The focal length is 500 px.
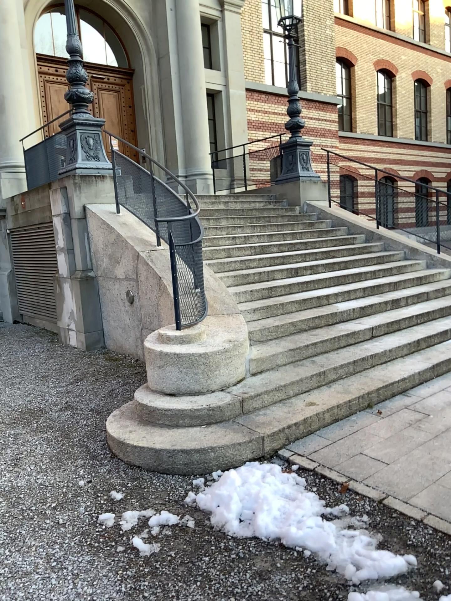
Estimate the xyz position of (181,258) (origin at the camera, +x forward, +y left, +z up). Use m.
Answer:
(4.32, 0.38, 0.31)

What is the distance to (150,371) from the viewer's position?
3.77 m

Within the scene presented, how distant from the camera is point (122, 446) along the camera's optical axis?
11.0 feet

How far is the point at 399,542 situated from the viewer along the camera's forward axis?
2.44 meters

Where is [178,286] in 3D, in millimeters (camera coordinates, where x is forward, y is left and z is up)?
(4504, 416, 68)

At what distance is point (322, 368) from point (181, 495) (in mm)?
1881

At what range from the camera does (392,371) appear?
452 cm

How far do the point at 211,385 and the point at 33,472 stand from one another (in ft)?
4.45

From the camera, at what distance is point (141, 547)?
248 cm

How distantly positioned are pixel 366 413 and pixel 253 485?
4.70 feet

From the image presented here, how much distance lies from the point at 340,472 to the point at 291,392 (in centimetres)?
95

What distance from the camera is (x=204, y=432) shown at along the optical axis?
337 centimetres

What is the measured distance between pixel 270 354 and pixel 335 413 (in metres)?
0.78

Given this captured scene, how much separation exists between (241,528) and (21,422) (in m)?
2.29

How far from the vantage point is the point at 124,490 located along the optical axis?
9.88 feet

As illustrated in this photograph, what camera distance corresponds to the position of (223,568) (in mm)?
2311

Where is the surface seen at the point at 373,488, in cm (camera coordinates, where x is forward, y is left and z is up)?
(290, -87, -114)

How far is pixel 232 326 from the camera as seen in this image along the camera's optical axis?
13.9 ft
